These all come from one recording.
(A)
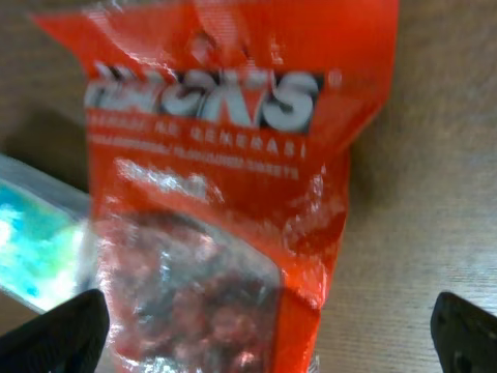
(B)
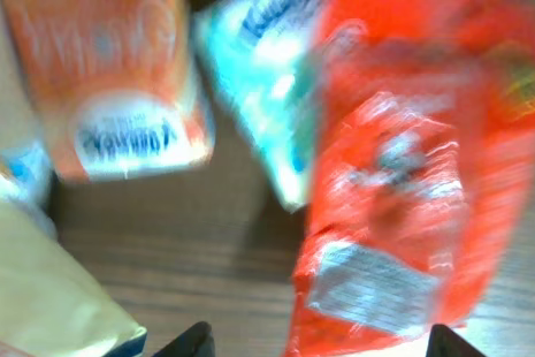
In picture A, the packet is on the left.
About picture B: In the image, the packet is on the left.
